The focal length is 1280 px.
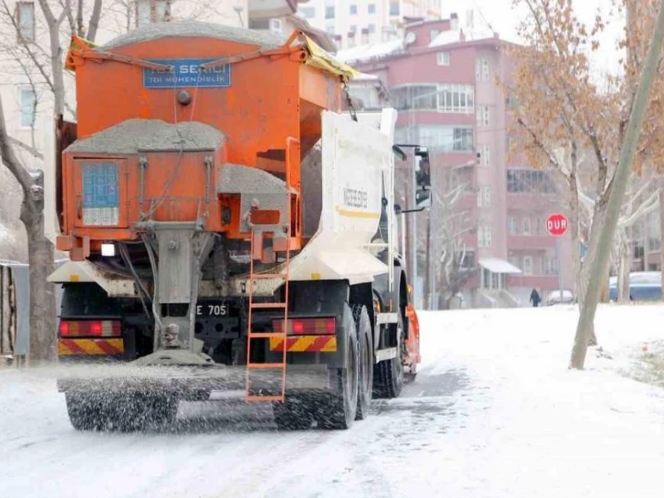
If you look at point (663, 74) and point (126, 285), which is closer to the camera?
point (126, 285)

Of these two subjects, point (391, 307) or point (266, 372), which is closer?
point (266, 372)

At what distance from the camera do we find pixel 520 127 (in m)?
23.7

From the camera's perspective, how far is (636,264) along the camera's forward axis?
80185mm

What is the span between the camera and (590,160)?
51108 millimetres

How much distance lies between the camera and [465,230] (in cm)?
7946

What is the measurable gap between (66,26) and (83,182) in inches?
870

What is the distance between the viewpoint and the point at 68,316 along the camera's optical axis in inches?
474

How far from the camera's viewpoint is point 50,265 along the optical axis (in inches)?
736

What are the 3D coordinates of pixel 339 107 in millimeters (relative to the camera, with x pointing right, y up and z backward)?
(78, 1463, -13281)

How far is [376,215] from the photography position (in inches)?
549

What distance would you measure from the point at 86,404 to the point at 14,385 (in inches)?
202

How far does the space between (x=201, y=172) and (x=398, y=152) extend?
17.1 feet

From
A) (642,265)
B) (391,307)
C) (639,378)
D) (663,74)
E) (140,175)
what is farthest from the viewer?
(642,265)

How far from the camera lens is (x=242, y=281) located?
11.7 meters

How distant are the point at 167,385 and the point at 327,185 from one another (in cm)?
232

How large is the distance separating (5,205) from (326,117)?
2842 centimetres

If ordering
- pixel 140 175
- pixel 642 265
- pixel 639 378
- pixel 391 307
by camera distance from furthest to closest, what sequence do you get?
1. pixel 642 265
2. pixel 639 378
3. pixel 391 307
4. pixel 140 175

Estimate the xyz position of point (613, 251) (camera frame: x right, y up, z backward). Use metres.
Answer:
(12.94, -0.12, -59.54)

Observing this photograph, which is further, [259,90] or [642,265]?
[642,265]

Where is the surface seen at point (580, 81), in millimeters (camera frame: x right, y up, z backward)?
(4310, 2914, -22451)

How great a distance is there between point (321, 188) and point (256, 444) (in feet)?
7.91

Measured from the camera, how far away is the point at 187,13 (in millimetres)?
31324
